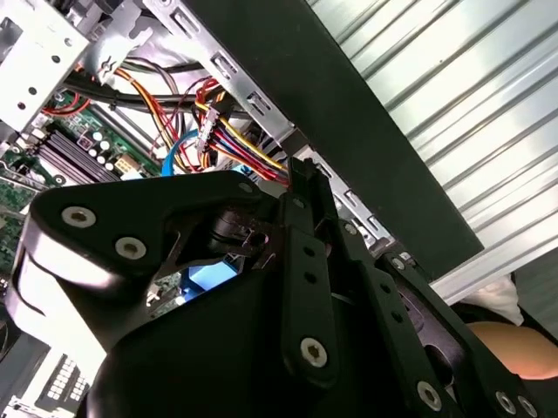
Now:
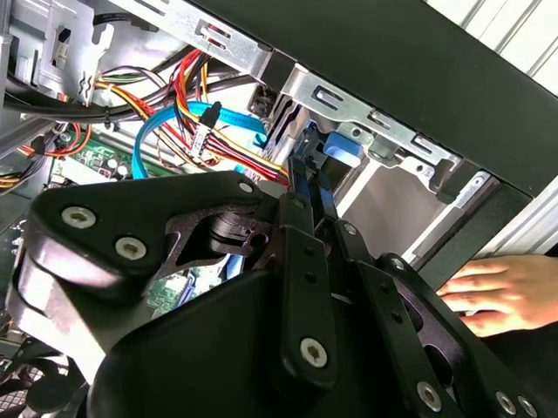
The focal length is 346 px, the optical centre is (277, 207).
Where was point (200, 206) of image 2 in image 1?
on the gripper
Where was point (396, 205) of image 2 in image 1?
hidden
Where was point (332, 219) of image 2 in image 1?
on the gripper
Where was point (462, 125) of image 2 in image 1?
[404, 220]
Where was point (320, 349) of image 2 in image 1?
on the gripper
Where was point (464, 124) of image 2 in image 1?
[405, 220]
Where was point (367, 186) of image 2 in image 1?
hidden
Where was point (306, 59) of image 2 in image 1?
[317, 144]
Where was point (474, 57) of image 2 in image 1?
[425, 181]
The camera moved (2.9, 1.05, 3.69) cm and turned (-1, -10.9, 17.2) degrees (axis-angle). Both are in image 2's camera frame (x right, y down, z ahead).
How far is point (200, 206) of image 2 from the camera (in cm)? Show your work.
Same point in image 1: it moves with the camera, so can't triangulate
Estimated depth ≈ 9.4 cm
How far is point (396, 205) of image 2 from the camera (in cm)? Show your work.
Same point in image 1: hidden, so can't triangulate
Estimated depth ≈ 23.7 cm
